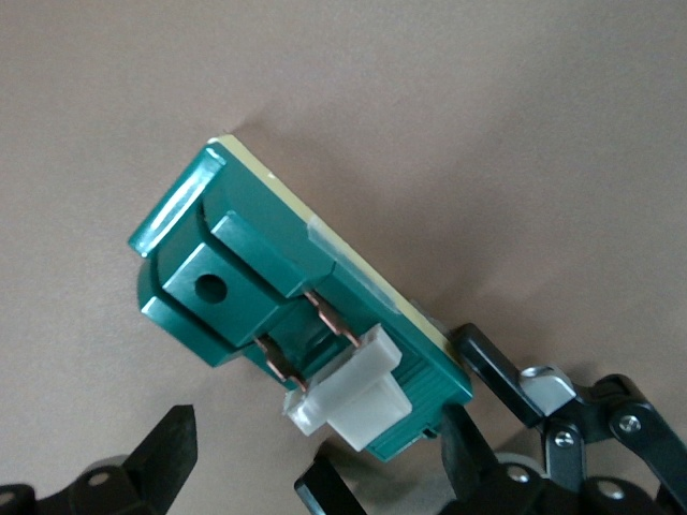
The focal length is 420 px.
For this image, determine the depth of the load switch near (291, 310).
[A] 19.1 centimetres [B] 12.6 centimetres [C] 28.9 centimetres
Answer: B
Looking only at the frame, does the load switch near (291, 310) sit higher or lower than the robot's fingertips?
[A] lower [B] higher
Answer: B
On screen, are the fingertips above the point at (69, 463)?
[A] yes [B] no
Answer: A
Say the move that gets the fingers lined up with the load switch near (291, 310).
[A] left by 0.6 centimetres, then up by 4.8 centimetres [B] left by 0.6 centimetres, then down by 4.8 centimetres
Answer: A
